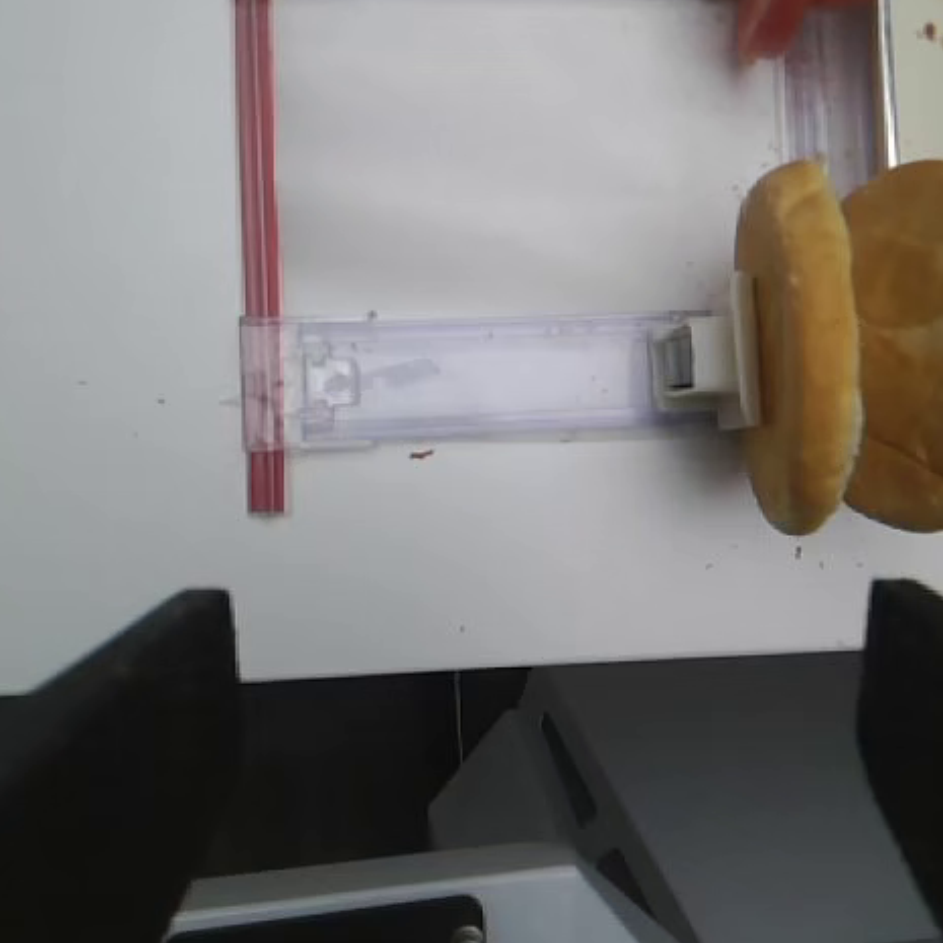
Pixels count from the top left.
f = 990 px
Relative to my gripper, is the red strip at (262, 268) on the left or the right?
It's left for the red strip at (262, 268).

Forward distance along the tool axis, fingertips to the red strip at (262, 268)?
Around 7.4 in to go.

